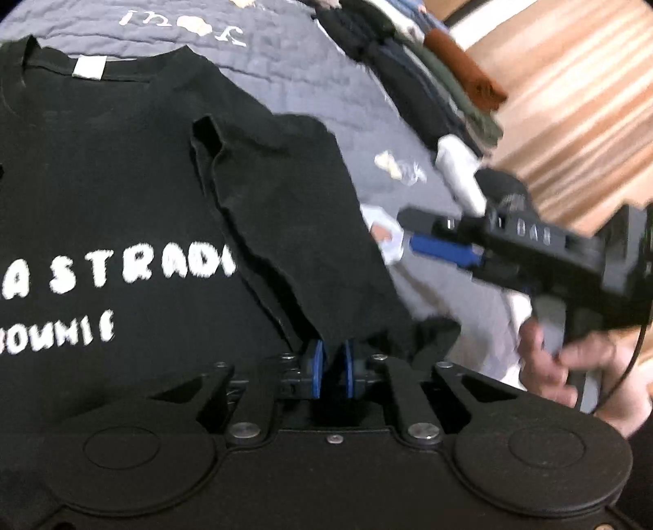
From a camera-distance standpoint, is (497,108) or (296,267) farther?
(497,108)

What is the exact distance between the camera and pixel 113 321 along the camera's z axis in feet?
0.348

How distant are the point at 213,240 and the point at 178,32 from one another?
32.0 centimetres

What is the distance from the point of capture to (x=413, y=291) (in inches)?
10.88

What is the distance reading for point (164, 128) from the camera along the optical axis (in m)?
0.164

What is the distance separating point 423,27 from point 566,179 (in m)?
0.957

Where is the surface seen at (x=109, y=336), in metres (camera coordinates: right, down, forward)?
(-0.096, 0.029, 0.102)

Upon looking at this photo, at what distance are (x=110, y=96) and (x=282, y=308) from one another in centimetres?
20.4

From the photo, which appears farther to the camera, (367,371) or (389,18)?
(389,18)

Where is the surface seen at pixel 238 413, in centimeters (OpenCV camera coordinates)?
(-2.4, 3.5, 6.6)

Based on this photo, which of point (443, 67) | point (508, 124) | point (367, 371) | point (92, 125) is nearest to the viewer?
point (367, 371)

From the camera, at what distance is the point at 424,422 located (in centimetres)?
6.2

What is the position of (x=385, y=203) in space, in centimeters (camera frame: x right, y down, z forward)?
(5.5, -7.2, 32.9)

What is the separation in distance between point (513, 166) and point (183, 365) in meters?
1.520

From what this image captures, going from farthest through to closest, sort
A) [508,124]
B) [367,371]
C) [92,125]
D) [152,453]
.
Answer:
[508,124]
[92,125]
[367,371]
[152,453]

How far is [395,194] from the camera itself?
1.177 ft

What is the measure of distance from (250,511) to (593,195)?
1.482m

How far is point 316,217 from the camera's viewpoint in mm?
216

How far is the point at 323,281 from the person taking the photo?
7.54 inches

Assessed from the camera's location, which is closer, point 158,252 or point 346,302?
point 158,252

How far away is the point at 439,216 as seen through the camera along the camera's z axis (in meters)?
0.192

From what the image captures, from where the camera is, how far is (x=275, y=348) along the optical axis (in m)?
0.161

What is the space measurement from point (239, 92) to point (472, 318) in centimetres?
34.2
